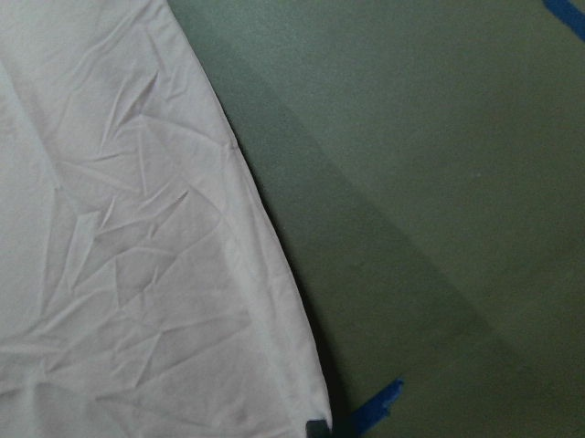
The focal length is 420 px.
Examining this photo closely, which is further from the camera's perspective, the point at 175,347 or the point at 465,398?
the point at 175,347

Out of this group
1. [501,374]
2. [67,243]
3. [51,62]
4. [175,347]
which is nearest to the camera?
[501,374]

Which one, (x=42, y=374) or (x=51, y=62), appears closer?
(x=42, y=374)

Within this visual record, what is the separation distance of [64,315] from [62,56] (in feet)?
0.529

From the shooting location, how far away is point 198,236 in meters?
0.232

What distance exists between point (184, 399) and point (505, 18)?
0.852ft

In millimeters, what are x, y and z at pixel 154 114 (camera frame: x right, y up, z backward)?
(-82, 61, -248)

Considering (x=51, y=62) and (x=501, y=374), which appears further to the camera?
(x=51, y=62)

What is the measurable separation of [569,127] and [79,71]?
278 millimetres

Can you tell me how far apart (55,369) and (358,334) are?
0.555 feet

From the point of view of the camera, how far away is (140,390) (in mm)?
225

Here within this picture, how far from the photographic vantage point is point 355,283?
0.213 metres

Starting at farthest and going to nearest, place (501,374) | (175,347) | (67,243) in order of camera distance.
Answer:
(67,243)
(175,347)
(501,374)

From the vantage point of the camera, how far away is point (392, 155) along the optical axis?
0.219m

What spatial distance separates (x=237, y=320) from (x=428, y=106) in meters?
0.150

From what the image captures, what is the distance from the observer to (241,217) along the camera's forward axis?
0.228m

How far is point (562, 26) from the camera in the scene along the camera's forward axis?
0.699 feet

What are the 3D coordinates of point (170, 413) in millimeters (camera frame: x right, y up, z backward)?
(-64, -102, -220)

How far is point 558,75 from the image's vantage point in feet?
0.689

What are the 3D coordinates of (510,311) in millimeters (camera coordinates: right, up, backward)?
(101, -44, -197)

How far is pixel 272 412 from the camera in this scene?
210 millimetres

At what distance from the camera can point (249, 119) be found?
0.238 meters

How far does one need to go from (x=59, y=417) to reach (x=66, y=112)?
0.177m
